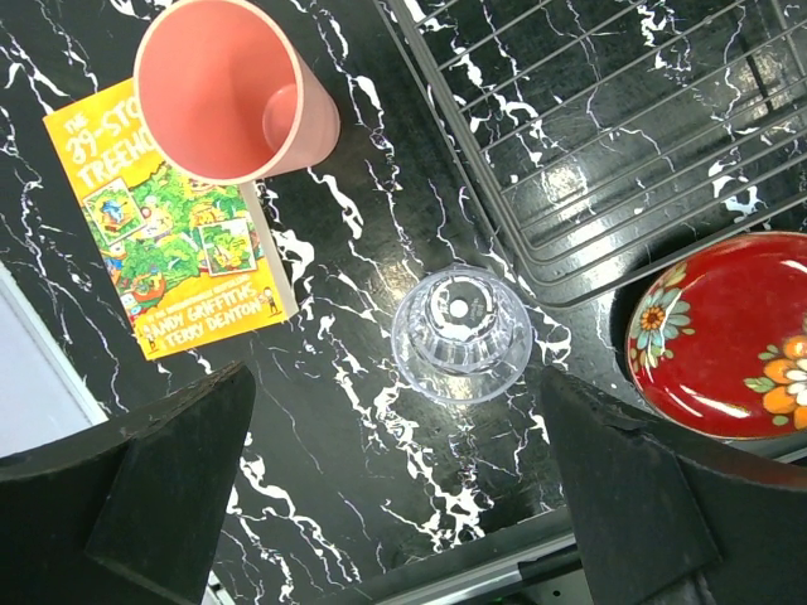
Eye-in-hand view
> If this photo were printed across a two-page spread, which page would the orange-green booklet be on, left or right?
left
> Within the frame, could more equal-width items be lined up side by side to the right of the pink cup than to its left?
yes
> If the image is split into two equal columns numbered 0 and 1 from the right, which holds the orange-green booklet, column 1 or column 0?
column 1
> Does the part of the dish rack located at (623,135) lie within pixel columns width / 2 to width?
yes
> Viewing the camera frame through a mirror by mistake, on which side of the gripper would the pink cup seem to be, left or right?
right
